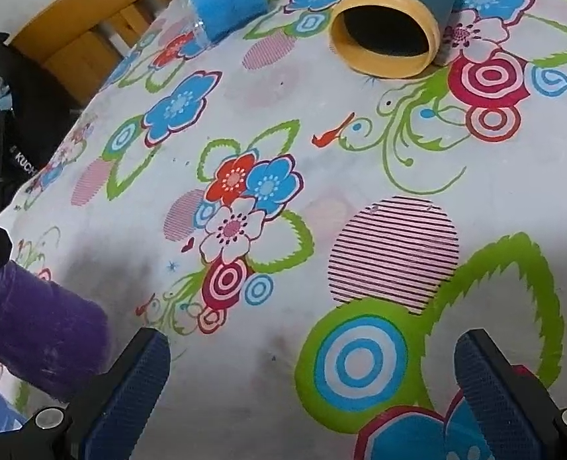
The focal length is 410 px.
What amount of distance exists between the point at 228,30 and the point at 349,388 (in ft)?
1.239

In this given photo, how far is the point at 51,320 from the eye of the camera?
184 mm

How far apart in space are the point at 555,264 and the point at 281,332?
0.119 metres

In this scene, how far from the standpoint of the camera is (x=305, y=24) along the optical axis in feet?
1.077

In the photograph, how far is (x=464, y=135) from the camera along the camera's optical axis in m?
0.187

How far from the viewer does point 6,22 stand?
82.8 cm

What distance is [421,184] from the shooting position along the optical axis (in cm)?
18.4

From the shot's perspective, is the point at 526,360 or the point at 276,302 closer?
the point at 526,360

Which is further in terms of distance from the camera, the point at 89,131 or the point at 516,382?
the point at 89,131

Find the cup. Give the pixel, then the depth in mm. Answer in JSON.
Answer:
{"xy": [37, 341], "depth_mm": 176}

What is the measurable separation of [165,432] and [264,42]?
1.036 ft

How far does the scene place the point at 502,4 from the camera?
231mm

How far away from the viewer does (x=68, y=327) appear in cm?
19.0

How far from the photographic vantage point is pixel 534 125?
0.557 ft

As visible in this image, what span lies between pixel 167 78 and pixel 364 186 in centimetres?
29.4

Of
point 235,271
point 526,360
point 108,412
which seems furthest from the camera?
point 235,271

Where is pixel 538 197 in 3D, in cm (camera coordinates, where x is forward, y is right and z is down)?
(15.1, 11.0, -1.4)

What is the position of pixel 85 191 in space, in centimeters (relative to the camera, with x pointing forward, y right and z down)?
(34.2, -18.2, -3.4)
